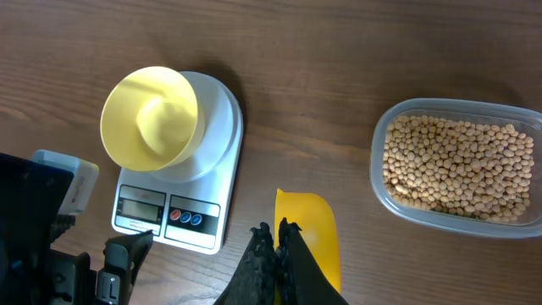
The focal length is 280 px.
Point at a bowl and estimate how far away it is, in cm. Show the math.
Location: (148, 119)
Edge pixels: (132, 73), (167, 166)
Span in pixels = sqrt((167 - 132)^2 + (166 - 73)^2) = 99 px
Real span: about 11.4 cm
Depth = focal length * real span / span in pixels = 280 * 11.4 / 99 = 32.2 cm
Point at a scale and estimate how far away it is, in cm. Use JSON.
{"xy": [222, 135], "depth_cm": 32.8}
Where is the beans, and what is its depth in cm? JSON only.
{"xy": [457, 165], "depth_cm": 26.1}
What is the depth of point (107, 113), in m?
0.312
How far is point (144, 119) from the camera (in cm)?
34.7
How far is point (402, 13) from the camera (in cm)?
35.6
